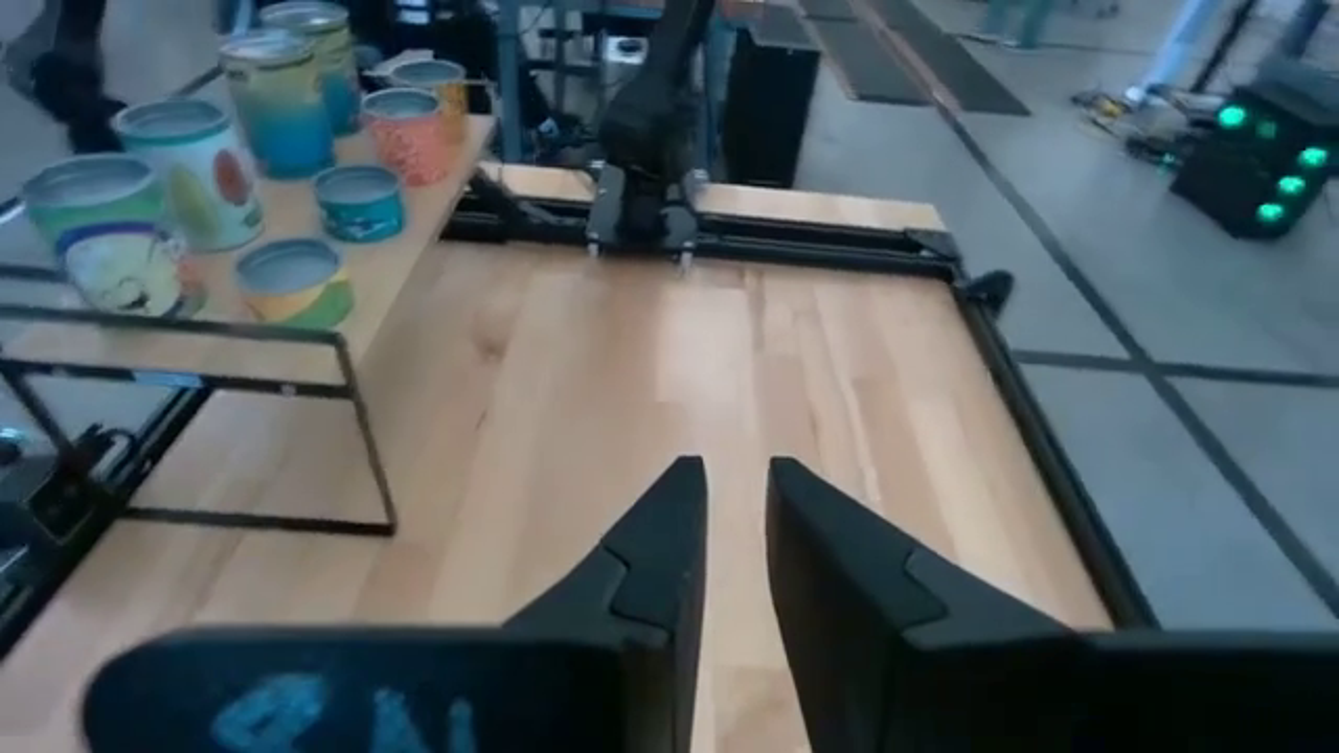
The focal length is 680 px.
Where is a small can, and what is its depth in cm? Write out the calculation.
Position in the image: (360, 201)
Edge pixels: (319, 203), (402, 203)
Apparent size = 402 - 319 = 83 px
Physical size ~ 5.6 cm
Depth = focal length * physical size / apparent size = 680 * 5.6 / 83 = 45.9 cm
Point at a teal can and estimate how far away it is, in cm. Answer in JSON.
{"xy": [95, 199], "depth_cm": 35.6}
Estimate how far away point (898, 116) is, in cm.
367.7
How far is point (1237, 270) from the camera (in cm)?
272.7
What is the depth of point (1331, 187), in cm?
305.3
